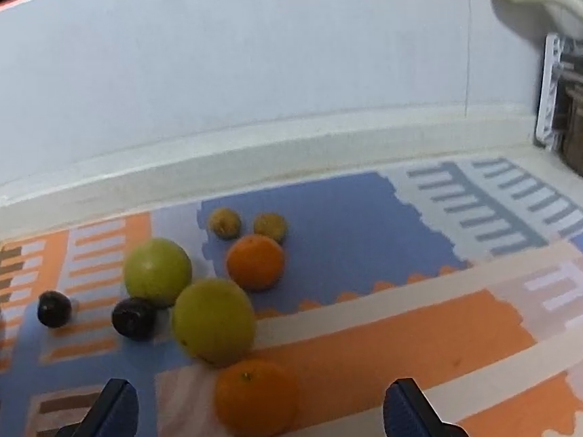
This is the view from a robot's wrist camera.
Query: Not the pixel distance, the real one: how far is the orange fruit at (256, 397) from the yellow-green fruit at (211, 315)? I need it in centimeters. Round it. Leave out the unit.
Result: 5
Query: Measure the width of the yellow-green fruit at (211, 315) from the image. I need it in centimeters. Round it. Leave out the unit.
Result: 5
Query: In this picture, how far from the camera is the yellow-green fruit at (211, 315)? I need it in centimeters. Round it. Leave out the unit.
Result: 22
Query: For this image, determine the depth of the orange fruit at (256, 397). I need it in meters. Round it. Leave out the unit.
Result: 0.19
